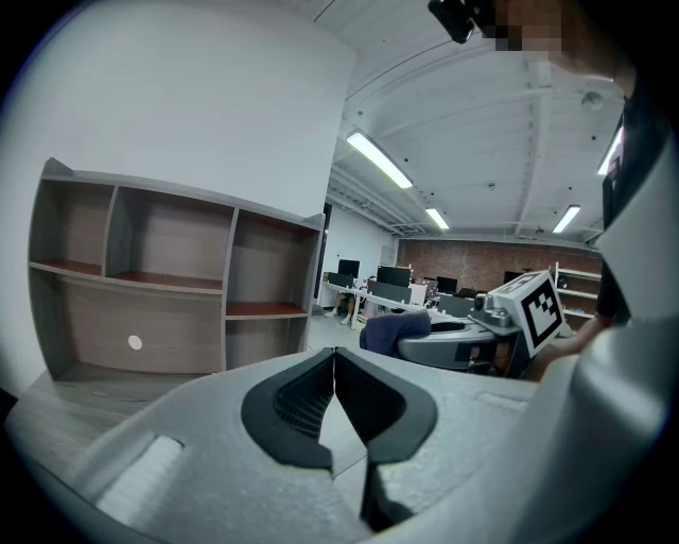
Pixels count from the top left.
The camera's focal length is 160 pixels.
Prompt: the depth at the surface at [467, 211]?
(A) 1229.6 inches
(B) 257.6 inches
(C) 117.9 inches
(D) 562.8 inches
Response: (C)

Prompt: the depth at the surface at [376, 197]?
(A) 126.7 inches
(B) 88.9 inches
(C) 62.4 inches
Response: (A)

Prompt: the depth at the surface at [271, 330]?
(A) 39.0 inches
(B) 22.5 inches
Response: (B)

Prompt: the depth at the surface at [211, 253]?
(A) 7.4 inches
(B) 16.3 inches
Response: (B)

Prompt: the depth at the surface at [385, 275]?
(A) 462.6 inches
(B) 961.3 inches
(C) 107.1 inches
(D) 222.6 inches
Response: (C)

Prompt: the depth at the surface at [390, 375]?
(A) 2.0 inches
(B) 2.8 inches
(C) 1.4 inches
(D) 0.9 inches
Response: (B)

